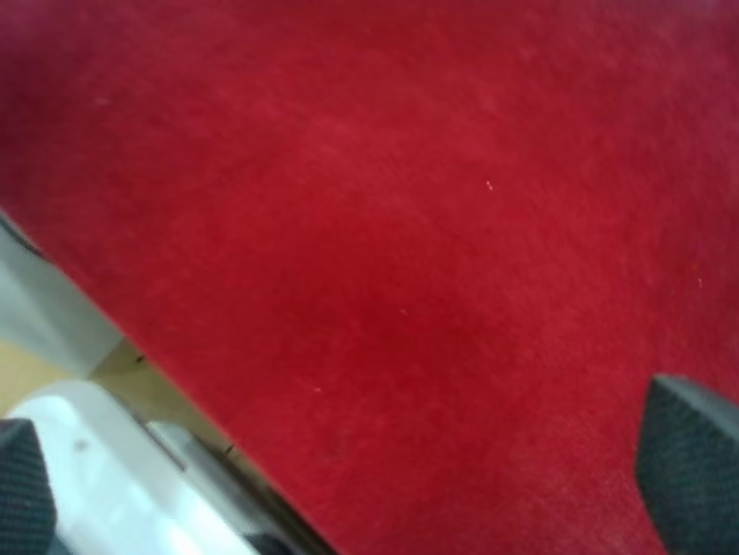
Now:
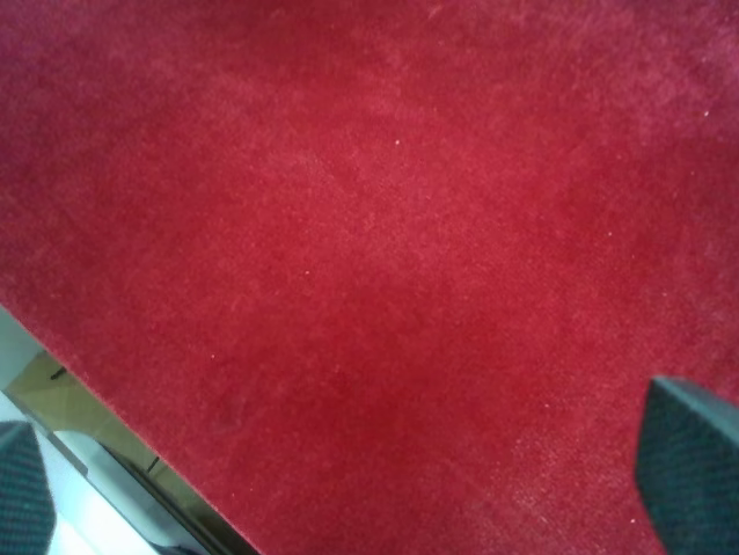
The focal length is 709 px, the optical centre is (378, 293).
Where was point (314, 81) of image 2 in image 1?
[409, 123]
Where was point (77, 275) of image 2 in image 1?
[192, 307]
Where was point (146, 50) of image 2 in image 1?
[251, 91]
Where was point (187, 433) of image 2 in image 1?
[295, 461]
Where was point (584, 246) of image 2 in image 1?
[675, 294]
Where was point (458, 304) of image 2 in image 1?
[549, 347]
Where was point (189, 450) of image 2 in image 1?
[297, 476]
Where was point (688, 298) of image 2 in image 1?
out of view
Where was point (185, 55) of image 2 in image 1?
[287, 96]
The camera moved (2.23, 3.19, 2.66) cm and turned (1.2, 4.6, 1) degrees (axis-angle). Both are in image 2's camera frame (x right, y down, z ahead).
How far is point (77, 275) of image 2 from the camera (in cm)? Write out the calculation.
Same point in image 1: (192, 307)
Lens distortion: small
With the camera's turn undone = (192, 307) rotated by (-1.2, -4.6, -1) degrees = (130, 326)
Shift in x = 130 − 77 = 53 px
Pixels from centre = 130 − 378 = -248 px
Depth = (focal length × move right − pixels from centre × move ahead) ÷ shift = (709 × 2.23 − (-248) × 2.66) ÷ 53 = (1581.07 − (-659.68)) ÷ 53 = 2240.75 ÷ 53 = 42.3 cm
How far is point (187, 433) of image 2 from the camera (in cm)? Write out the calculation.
Same point in image 1: (295, 461)
Lens distortion: small
With the camera's turn undone = (295, 461) rotated by (-1.2, -4.6, -1) degrees = (239, 481)
Shift in x = 239 − 187 = 52 px
Pixels from centre = 239 − 378 = -139 px
Depth = (focal length × move right − pixels from centre × move ahead) ÷ shift = (709 × 2.23 − (-139) × 2.66) ÷ 52 = (1581.07 − (-369.74)) ÷ 52 = 1950.81 ÷ 52 = 37.5 cm
